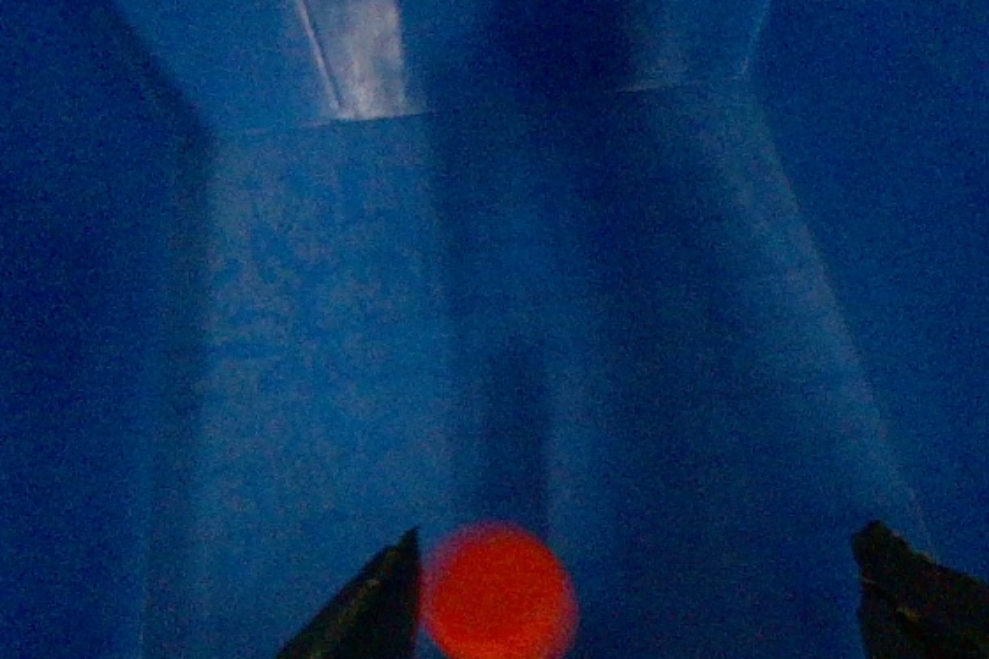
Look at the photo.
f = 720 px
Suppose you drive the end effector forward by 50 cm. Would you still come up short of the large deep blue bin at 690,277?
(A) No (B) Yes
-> (A) No
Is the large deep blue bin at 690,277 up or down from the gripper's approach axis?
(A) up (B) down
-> (B) down
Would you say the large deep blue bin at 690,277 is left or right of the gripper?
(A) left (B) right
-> (B) right
